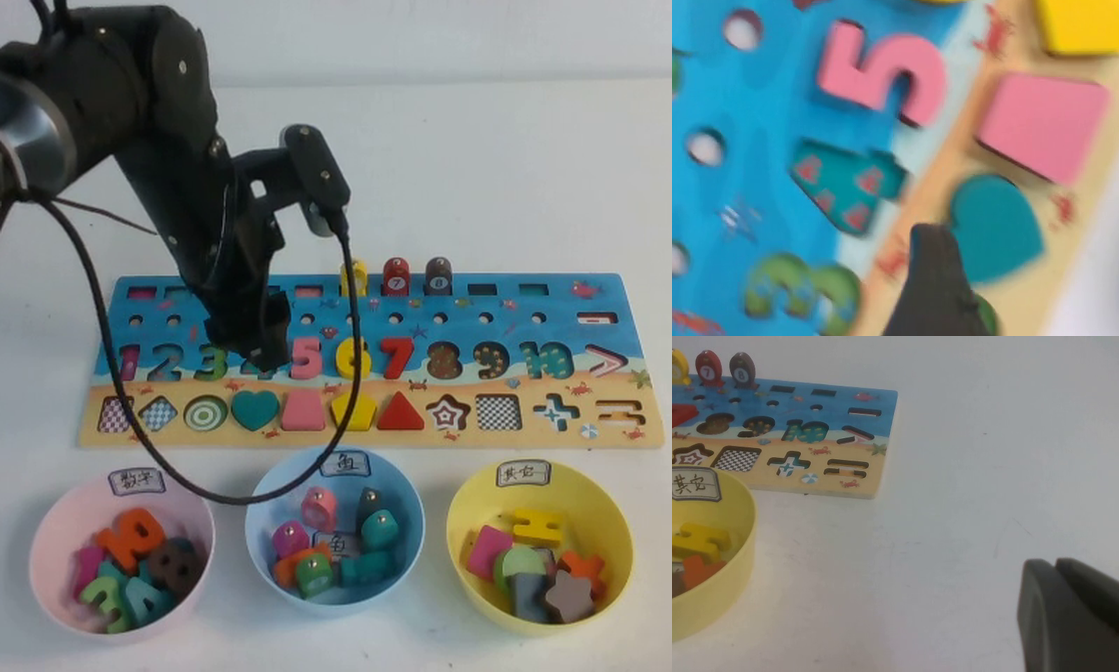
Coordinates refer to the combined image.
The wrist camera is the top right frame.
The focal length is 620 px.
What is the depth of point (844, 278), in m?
0.20
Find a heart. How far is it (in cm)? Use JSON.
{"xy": [995, 224], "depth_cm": 19.2}
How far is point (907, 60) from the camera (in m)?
0.18
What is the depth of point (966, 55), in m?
0.19
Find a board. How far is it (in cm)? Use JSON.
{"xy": [679, 145], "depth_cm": 19.1}
